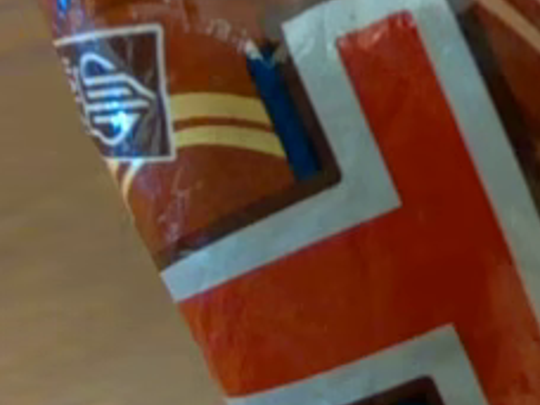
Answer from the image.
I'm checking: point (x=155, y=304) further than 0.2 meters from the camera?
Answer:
Yes.
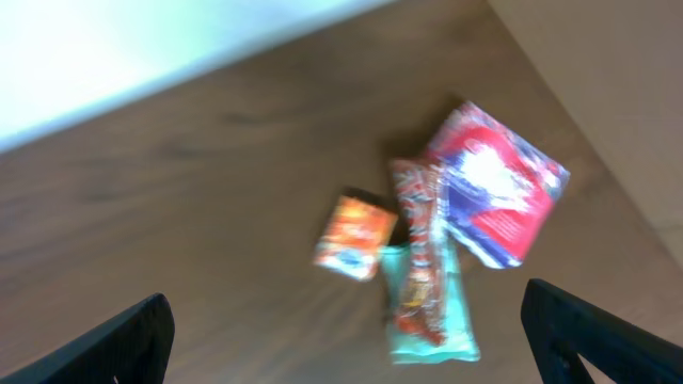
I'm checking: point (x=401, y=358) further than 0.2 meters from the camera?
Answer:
Yes.
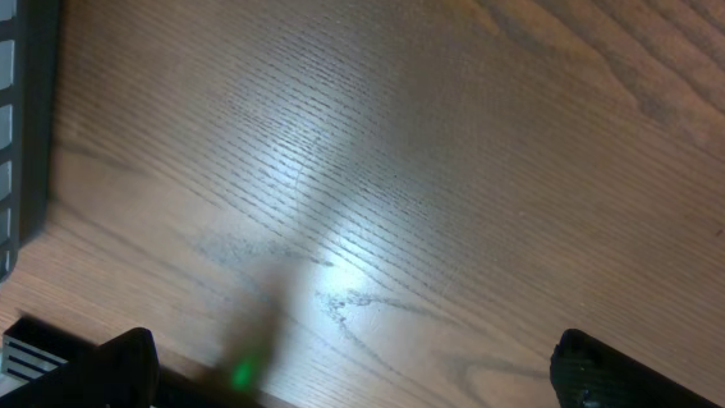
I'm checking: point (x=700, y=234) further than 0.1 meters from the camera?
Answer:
Yes.
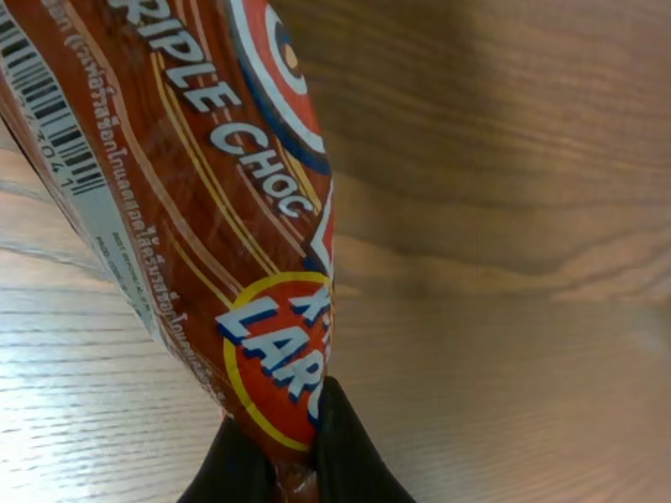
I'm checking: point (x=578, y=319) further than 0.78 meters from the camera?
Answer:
No.
